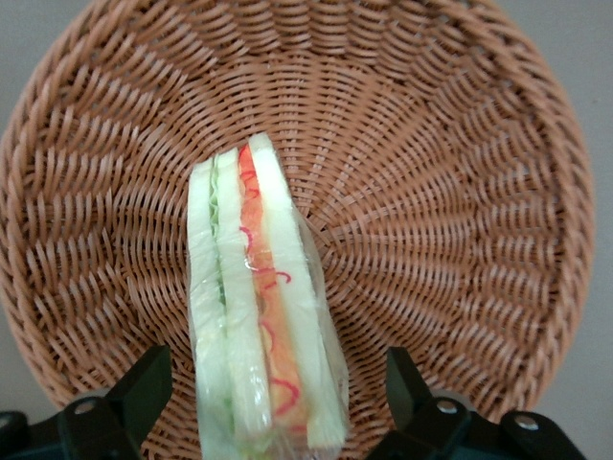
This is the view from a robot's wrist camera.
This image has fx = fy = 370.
1. Please compute the straight-line distance between the sandwich seen at (263, 307) and the basket seen at (450, 192). I need it in inches. Round it.
6 inches
2. The sandwich seen at (263, 307) — depth, in inches? Round it.
5 inches
3. Please give distance of the point at (113, 346) from the point at (374, 99). I need it in inches. Round it.
8 inches
4. Straight-line distance, the point at (546, 143) to the point at (450, 15), in inches? Round it.
3 inches
